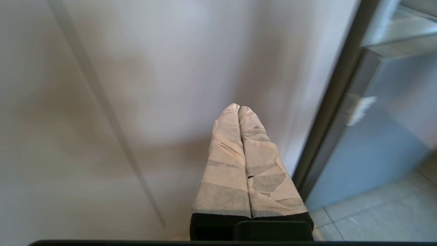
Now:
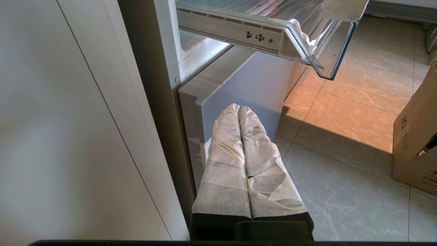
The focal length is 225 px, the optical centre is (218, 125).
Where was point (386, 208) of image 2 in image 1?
out of view
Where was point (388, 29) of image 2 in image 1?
out of view
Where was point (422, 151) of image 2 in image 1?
out of view
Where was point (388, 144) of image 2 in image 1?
out of view
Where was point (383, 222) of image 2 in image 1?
out of view
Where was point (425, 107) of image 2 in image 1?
out of view
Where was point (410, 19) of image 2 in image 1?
out of view
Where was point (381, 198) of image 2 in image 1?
out of view
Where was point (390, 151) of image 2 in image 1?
out of view
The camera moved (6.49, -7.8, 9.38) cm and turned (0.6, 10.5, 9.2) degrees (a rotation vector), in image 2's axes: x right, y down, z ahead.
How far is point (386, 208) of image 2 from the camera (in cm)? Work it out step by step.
Same point in image 1: out of view, so can't triangulate
Depth ≈ 106.0 cm
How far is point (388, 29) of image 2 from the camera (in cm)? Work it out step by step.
Same point in image 1: out of view, so can't triangulate
Depth ≈ 237.2 cm
